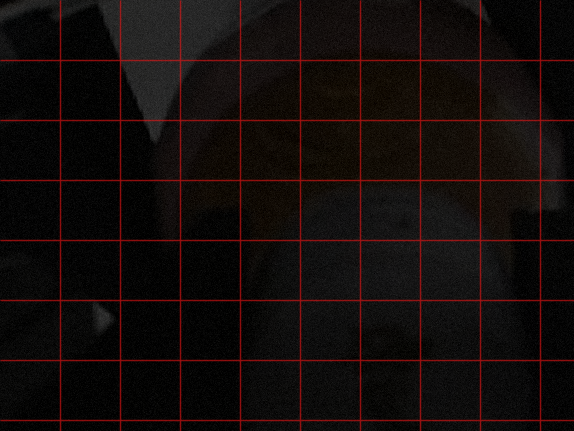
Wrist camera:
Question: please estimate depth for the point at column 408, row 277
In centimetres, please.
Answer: 10.0 centimetres, roughly.

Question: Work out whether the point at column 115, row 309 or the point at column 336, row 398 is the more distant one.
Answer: The point at column 115, row 309 is farther.

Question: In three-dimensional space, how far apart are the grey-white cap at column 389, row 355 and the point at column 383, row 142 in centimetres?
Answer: roughly 4.0 centimetres

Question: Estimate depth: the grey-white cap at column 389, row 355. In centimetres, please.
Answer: It's roughly 10.2 centimetres from the lens.

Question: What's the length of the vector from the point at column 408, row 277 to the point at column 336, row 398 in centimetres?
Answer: 1.4 centimetres or so.

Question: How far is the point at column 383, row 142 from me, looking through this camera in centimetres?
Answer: That's 13.5 centimetres.

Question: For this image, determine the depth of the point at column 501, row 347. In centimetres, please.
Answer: 10.2 centimetres, roughly.

